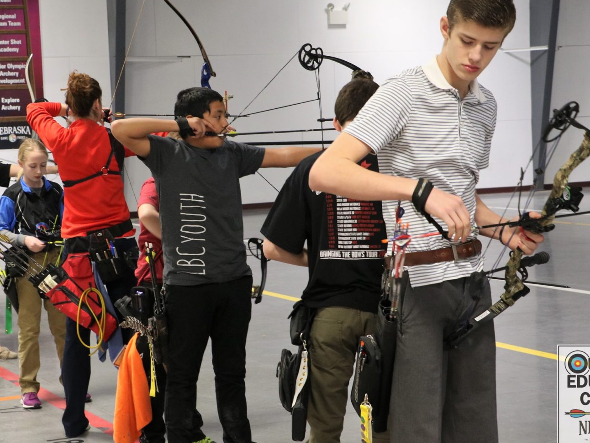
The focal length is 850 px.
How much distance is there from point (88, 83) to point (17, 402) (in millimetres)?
1920

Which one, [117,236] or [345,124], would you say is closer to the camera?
[345,124]

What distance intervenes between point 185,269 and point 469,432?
1426 millimetres

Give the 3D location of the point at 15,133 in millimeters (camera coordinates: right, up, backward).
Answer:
(-4431, 1391, -13287)

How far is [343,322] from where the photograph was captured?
110 inches

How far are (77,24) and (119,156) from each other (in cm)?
1041

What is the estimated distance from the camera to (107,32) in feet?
45.1

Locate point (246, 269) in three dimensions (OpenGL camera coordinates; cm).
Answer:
(-19, -19, -337)

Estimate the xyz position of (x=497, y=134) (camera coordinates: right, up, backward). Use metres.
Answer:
(3.83, 1.66, -16.48)

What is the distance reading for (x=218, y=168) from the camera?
3.32m

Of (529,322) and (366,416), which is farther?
(529,322)

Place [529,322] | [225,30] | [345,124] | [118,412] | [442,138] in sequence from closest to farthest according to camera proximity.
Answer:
[442,138], [345,124], [118,412], [529,322], [225,30]

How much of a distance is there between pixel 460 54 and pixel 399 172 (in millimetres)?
297

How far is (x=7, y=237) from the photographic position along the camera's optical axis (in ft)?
15.0

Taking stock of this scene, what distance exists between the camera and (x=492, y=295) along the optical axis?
737 cm

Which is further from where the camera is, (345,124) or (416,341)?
(345,124)

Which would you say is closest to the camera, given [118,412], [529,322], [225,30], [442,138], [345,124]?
[442,138]

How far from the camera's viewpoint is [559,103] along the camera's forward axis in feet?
55.0

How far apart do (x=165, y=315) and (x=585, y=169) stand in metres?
15.1

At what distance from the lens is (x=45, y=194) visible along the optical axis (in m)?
4.78

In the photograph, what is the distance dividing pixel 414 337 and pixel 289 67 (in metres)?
13.2

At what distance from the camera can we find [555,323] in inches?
232

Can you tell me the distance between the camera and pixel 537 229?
2108 millimetres
